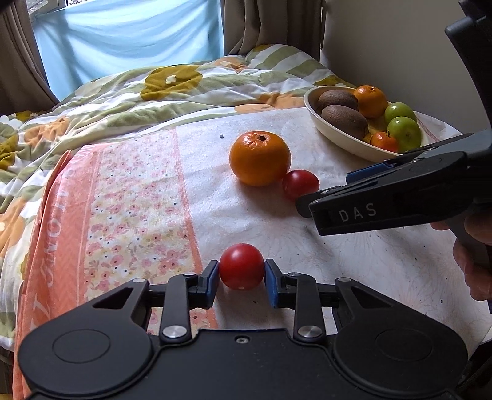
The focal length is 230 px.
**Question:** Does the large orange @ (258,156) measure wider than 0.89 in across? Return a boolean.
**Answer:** True

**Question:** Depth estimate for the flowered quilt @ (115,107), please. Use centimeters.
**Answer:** Approx. 69.3 cm

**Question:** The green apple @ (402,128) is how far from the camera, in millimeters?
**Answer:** Approx. 221 mm

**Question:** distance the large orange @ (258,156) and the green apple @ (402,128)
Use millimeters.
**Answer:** Approx. 197 mm

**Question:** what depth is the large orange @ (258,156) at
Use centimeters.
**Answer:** Approx. 19.1 cm

